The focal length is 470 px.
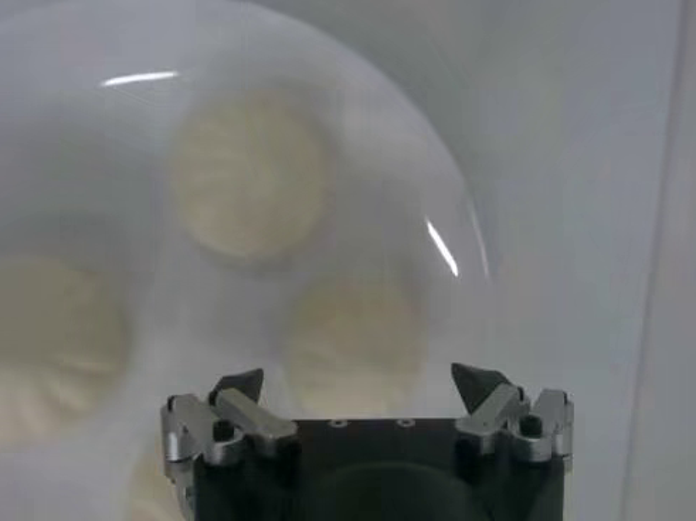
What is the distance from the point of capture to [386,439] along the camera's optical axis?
0.502ft

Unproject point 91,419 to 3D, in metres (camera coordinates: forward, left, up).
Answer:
(0.200, 0.113, -0.070)

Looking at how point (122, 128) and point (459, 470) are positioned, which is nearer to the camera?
point (459, 470)

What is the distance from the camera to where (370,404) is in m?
0.268

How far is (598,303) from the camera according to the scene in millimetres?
342

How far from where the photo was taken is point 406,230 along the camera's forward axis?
270 millimetres

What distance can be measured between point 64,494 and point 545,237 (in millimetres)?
316

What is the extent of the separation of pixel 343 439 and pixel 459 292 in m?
0.148

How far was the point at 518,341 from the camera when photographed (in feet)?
1.030

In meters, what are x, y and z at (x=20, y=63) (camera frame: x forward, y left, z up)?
(0.192, 0.137, 0.082)

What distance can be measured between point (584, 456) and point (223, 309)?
28.4 cm

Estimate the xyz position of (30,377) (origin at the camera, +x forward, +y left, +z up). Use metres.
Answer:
(0.192, 0.134, -0.049)

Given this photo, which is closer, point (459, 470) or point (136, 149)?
point (459, 470)

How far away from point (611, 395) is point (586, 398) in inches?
1.01

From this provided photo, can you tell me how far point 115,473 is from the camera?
0.220m

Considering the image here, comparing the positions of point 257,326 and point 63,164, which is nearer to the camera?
point 63,164

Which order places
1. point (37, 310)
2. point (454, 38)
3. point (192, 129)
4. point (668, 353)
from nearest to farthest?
point (37, 310), point (192, 129), point (454, 38), point (668, 353)

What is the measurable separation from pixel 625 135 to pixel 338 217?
0.787ft

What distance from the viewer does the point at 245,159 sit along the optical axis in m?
0.240

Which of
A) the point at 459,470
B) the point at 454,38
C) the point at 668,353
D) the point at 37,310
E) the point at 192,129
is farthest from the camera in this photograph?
the point at 668,353

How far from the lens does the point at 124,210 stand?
22.0 cm

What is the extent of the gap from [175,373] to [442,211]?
16.9 cm

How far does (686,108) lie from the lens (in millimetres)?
369
